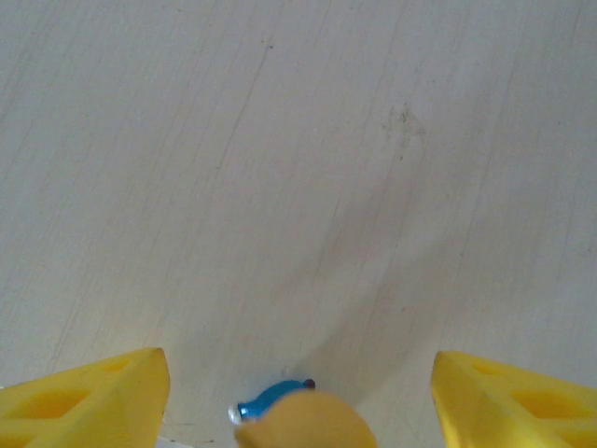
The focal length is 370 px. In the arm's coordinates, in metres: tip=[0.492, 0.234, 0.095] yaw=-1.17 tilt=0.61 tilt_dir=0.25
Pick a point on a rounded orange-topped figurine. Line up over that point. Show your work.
Rounded orange-topped figurine: pixel (302, 421)
Spot straight below the gripper: (300, 368)
Gap right in the picture ~ -0.002 m
Gap up in the picture ~ -0.005 m
Picture right, in the arm's axes = (cos(yaw), sin(yaw)) = (cos(-1.17), sin(-1.17)) = (0.390, -0.921)
Picture up, in the arm's axes = (-sin(yaw), cos(yaw)) = (0.921, 0.390)
Move = gap right * picture right + gap up * picture up = -0.002 * (0.390, -0.921) + (-0.005) * (0.921, 0.390) = (-0.005, 0.000) m
New position = tip + move = (0.492, 0.234) + (-0.005, 0.000) = (0.487, 0.234) m
Distance to move = sqrt((-0.005)**2 + 0.000**2) = 0.005 m
Lined up to begin with (within 0.02 m)? 0.005 < 0.02, so yes
